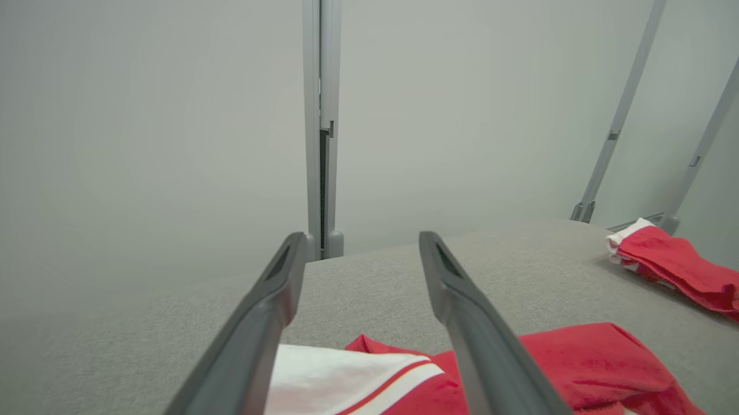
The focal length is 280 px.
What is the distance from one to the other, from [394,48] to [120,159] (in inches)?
21.81

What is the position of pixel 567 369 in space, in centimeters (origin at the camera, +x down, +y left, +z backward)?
(9.4, -12.4, -17.4)

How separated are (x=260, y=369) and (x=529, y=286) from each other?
1.145 feet

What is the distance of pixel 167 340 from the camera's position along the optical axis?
24.3 centimetres

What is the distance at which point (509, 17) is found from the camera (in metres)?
0.650

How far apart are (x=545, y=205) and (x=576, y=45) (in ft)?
1.649

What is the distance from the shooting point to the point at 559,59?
757mm

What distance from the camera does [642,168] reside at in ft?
3.734

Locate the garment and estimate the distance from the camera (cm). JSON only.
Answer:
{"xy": [577, 358], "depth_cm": 18.1}

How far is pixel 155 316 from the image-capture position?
27.3 cm

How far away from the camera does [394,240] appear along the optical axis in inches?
31.68

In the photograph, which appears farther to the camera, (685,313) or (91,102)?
(91,102)

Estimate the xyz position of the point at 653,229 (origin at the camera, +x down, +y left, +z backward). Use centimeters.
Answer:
(1.3, -39.0, -37.5)

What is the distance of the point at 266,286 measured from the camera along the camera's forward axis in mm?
79

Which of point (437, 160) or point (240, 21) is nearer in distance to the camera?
point (240, 21)

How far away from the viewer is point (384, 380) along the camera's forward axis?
17.1 centimetres

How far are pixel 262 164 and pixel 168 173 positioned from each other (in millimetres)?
168

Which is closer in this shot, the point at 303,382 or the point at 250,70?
the point at 303,382
